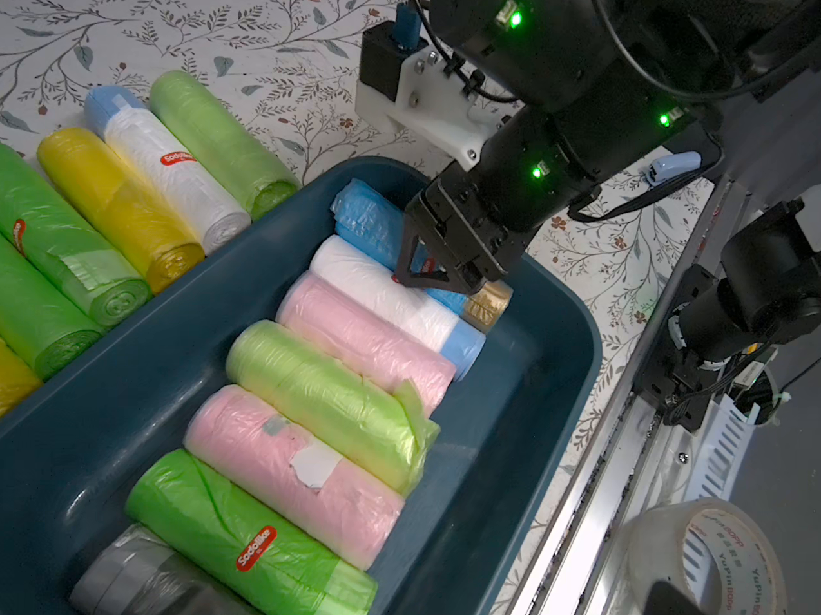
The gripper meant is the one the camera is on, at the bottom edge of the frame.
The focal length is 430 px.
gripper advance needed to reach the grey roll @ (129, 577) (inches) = 3.4
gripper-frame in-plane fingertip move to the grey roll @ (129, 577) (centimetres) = 15.0 left; 10.3 down
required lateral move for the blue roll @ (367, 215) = left
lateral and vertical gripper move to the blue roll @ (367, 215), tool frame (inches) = 1.8 left; 1.1 up
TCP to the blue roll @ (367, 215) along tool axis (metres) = 0.290
